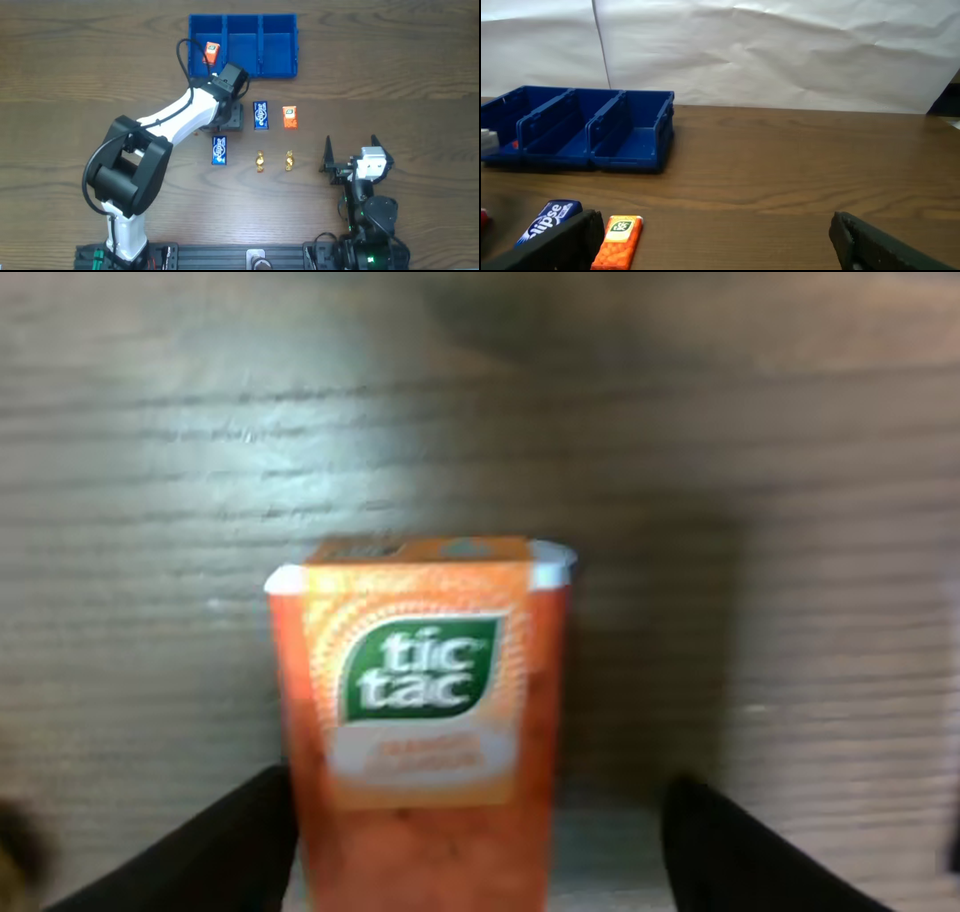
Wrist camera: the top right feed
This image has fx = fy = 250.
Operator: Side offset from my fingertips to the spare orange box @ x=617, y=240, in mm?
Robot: Left 109 millimetres
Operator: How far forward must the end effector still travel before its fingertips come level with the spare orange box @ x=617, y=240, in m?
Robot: Approx. 0.10 metres
